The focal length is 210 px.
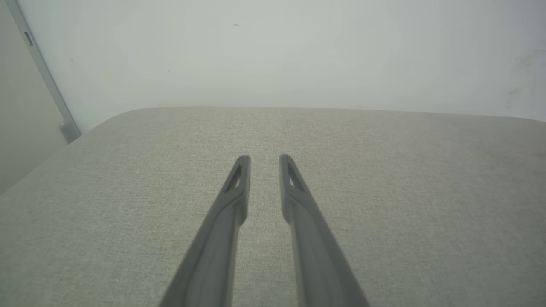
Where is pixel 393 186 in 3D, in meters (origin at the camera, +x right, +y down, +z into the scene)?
(0.153, 0.051, 0.261)

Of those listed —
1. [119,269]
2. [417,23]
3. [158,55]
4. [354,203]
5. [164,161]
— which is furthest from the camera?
[158,55]

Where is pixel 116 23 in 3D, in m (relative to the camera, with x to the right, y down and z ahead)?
(-0.429, -0.339, 0.551)

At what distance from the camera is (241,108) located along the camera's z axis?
491 mm

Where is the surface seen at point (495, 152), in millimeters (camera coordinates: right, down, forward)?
(370, 10, 326)

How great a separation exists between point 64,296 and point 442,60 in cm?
86.4

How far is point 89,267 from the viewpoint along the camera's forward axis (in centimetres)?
18.0

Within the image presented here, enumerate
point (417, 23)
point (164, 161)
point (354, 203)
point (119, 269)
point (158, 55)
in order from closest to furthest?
point (119, 269)
point (354, 203)
point (164, 161)
point (417, 23)
point (158, 55)

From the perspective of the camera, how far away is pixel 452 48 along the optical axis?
1.818 feet

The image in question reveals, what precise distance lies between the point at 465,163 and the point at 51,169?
625 mm

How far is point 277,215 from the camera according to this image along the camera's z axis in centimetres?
22.6

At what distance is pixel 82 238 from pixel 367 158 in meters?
0.357

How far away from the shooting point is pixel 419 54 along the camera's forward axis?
0.568 metres

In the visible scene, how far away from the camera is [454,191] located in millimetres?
253

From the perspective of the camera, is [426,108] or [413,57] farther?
[426,108]

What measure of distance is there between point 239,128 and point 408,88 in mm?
547

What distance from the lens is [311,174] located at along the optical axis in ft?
0.910

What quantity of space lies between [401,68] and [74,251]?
0.765 metres

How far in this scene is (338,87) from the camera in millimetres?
629

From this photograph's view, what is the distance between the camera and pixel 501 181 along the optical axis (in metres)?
0.270

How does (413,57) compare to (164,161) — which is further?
(413,57)

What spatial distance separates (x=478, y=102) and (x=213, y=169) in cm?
83.6

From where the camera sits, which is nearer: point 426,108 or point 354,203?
point 354,203
